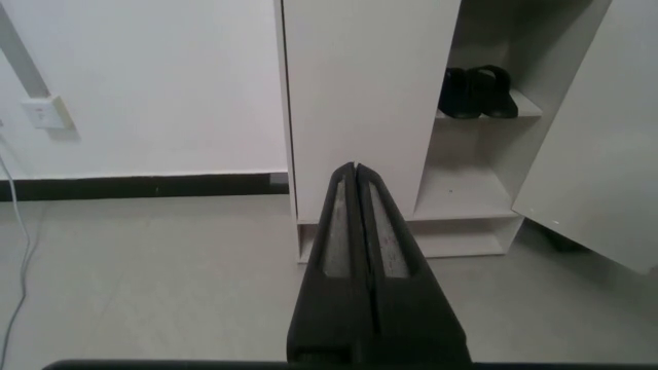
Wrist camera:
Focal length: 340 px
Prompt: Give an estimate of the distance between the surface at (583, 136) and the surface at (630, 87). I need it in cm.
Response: 9.7 centimeters

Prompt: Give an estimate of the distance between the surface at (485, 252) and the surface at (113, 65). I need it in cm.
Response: 97.5 centimeters

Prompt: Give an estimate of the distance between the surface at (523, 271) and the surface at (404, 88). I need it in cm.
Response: 57.8 centimeters

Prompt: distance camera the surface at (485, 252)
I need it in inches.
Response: 32.7 inches

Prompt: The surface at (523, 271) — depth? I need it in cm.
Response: 81.6 centimeters

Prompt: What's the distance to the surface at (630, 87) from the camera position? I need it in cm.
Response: 51.3 centimeters

